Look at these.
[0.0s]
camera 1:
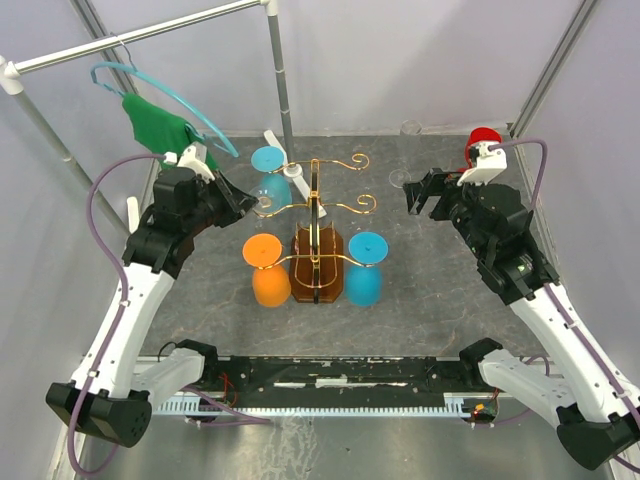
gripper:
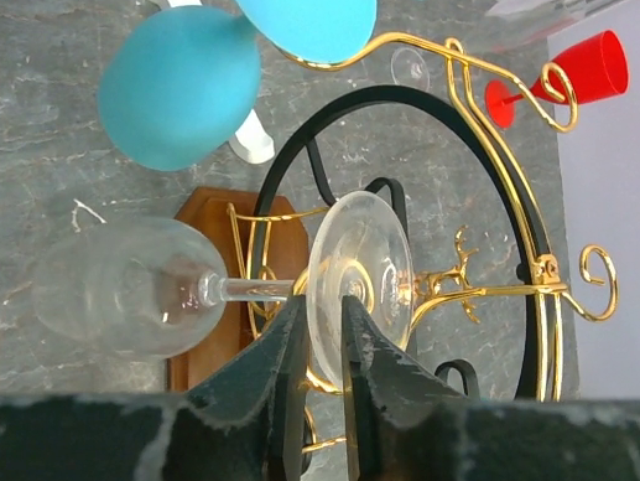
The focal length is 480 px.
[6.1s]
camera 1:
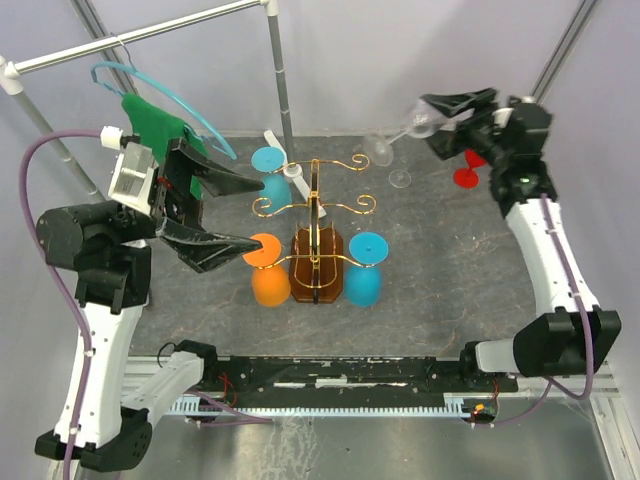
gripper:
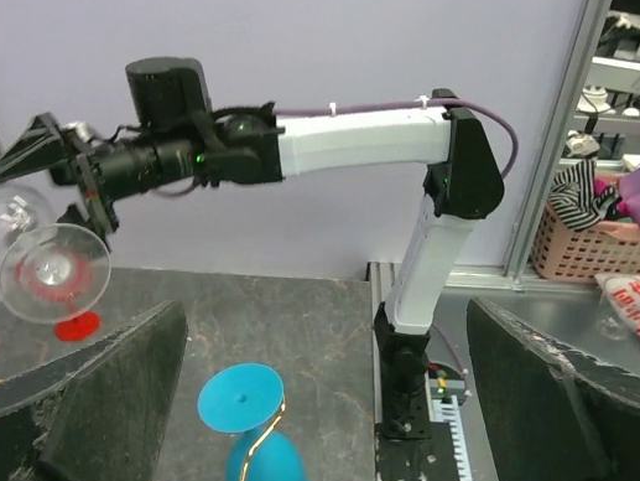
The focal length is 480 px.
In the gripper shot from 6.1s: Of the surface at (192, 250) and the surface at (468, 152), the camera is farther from the surface at (192, 250).
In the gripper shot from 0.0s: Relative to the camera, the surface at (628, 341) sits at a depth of 77.7cm.
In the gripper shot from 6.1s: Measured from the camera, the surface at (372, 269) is 101.5cm away.
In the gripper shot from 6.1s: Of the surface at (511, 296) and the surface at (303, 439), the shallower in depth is the surface at (303, 439).
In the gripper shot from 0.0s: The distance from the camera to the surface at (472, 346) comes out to 62.9cm.
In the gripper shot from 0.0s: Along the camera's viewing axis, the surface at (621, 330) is 78.7cm out.
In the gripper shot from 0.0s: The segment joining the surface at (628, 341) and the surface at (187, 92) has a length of 82.0cm.
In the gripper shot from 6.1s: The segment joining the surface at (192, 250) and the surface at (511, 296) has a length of 66.6cm.
